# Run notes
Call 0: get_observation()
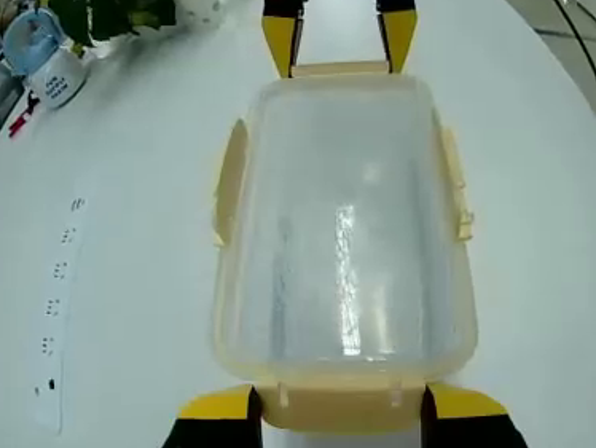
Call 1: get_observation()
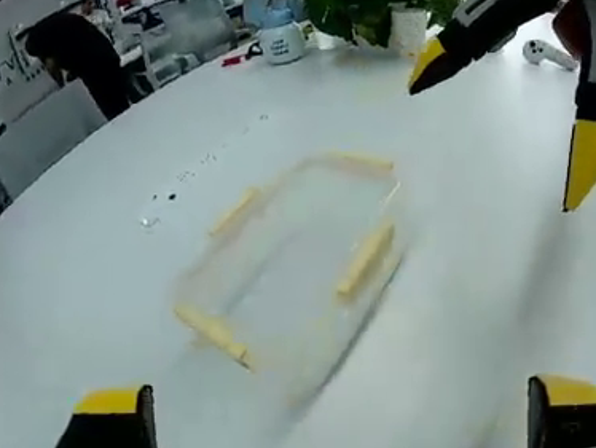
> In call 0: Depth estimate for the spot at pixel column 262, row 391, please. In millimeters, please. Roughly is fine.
108 millimetres
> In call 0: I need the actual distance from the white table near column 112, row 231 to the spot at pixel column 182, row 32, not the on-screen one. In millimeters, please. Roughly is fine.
377 millimetres
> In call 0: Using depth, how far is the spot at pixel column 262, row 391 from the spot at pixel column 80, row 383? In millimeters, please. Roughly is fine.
249 millimetres
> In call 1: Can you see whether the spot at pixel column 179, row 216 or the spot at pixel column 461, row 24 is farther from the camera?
the spot at pixel column 179, row 216
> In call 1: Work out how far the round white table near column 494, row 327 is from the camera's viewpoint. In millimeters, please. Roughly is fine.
208 millimetres
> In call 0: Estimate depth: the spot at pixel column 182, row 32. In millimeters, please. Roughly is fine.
487 millimetres
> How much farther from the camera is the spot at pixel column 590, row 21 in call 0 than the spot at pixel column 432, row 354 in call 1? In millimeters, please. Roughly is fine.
1236 millimetres
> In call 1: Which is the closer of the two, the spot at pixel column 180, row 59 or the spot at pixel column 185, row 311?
the spot at pixel column 185, row 311
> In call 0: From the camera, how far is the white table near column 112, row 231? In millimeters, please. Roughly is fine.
307 millimetres
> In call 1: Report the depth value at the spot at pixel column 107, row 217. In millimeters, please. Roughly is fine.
449 millimetres
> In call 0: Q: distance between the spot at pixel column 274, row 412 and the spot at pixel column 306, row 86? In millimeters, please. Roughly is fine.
170 millimetres
